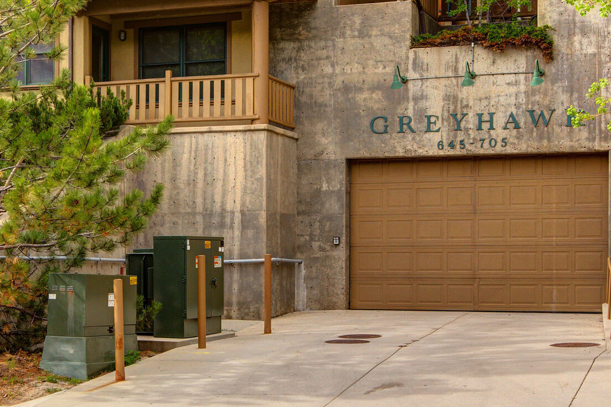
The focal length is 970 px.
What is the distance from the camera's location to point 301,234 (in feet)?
61.6

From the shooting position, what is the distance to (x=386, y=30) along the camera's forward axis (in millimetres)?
18314

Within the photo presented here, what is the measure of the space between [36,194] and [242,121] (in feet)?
23.1

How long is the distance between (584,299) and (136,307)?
8012 millimetres

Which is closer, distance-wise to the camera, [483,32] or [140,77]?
[483,32]

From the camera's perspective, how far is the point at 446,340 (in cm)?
1338

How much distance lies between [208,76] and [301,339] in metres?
6.64

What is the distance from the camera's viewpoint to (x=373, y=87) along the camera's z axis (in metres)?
18.3

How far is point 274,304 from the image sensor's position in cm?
1751

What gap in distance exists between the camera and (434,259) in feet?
59.5

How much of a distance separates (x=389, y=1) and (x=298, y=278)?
561 centimetres

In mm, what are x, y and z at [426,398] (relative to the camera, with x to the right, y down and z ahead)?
(1216, 1946, 9778)

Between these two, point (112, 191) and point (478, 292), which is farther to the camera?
point (478, 292)

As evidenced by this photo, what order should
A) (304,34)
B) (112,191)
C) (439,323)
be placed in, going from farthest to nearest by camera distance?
(304,34) > (439,323) > (112,191)

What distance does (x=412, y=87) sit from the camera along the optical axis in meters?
18.1

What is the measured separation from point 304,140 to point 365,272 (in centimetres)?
280

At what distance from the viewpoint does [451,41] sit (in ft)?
58.5

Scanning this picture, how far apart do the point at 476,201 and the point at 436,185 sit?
32.7 inches

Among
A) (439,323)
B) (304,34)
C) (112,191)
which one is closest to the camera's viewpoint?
(112,191)

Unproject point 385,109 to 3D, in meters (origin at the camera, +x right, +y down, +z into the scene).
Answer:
(1.51, -1.78, 18.23)

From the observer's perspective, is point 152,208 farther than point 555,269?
No

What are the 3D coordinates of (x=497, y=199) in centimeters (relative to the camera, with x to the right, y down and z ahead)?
(353, -7, 1775)

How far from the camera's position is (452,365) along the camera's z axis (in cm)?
1138
